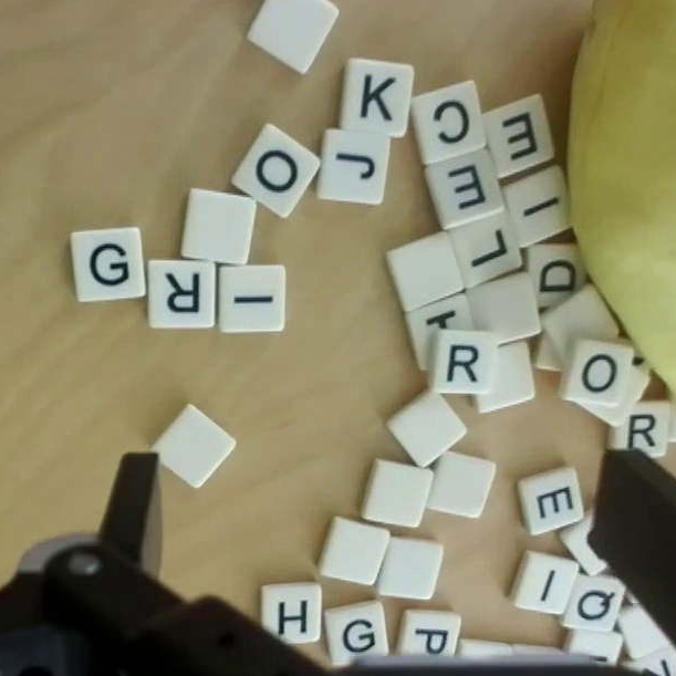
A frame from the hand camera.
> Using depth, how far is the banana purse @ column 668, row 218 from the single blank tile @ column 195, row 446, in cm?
14.3
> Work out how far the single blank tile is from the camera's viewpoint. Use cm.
24.2
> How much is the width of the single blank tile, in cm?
2.0
